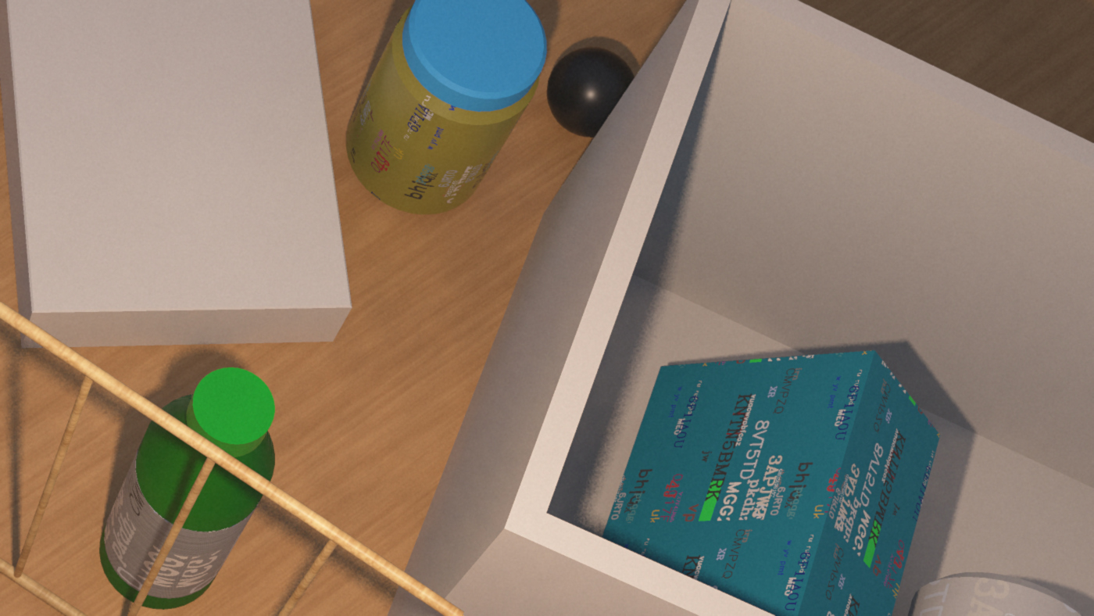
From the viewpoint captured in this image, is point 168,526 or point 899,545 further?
point 899,545

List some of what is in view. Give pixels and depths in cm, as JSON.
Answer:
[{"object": "ball", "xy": [587, 88], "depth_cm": 113.1}]

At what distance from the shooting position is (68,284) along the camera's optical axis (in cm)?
101.0

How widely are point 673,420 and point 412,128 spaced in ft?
0.555

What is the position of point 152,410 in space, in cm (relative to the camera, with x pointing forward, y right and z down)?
(80.5, -13.0, 3.4)

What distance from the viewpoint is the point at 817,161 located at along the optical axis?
3.346 feet

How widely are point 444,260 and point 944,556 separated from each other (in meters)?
0.268

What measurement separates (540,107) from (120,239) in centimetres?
23.4

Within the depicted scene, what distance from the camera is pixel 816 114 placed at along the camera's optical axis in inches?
39.13

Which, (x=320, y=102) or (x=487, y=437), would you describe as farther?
(x=320, y=102)

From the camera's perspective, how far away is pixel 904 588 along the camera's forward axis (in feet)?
3.648

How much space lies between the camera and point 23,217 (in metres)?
1.019

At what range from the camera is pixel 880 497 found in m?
1.005

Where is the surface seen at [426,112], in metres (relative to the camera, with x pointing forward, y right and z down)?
(1.040, -0.052, -0.083)

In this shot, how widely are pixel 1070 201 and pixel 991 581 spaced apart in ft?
0.555

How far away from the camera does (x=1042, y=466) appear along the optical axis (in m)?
1.163

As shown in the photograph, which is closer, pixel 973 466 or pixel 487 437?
pixel 487 437

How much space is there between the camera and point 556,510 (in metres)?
1.075
